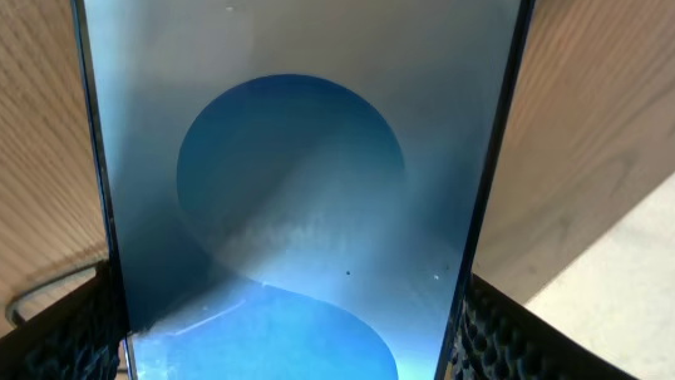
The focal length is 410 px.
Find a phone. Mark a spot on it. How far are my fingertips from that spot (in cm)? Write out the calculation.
Where the fingertips would meet: at (285, 299), depth ≈ 9.5 cm
Phone: at (301, 53), depth ≈ 7.0 cm
Forward = object depth - fingertip depth = 7.0 - 9.5 = -2.5 cm
Right of the fingertips ≈ 0.3 cm
Down from the fingertips ≈ -5.1 cm
Distance = √(forward² + right² + down²) = √((-2.5)² + 0.3² + (-5.1)²) = 5.7 cm
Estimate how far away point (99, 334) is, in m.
0.088
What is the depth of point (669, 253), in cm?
41.7
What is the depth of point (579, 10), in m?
0.174
